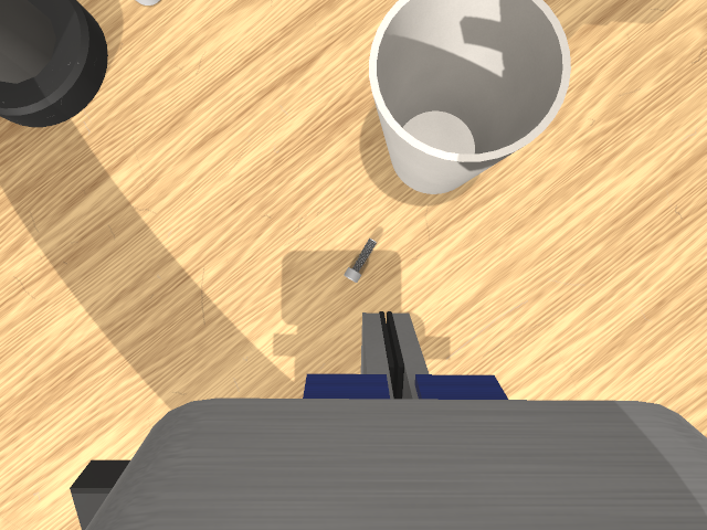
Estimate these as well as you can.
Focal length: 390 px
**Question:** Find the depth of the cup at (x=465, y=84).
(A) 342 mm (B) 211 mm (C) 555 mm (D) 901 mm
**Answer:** B

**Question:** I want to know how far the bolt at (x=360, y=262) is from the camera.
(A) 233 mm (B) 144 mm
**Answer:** A

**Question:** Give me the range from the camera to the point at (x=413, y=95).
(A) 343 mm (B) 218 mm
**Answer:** B

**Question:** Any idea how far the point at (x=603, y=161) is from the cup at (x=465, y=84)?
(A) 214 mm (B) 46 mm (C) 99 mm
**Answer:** C

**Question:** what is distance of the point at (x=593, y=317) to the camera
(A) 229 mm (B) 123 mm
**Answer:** A

